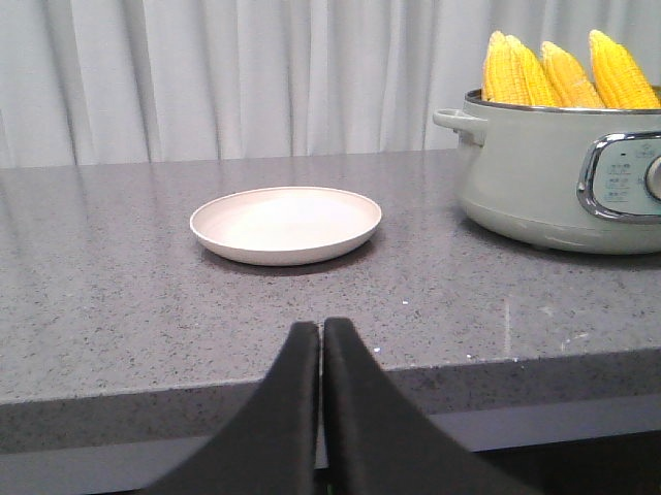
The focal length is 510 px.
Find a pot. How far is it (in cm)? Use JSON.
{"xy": [565, 179], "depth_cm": 43.7}
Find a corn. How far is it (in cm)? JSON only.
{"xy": [623, 87], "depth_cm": 54.9}
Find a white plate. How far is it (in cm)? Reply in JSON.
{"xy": [274, 226], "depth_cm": 56.5}
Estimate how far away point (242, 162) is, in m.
0.898
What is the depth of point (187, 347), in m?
0.359
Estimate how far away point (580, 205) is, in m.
0.436
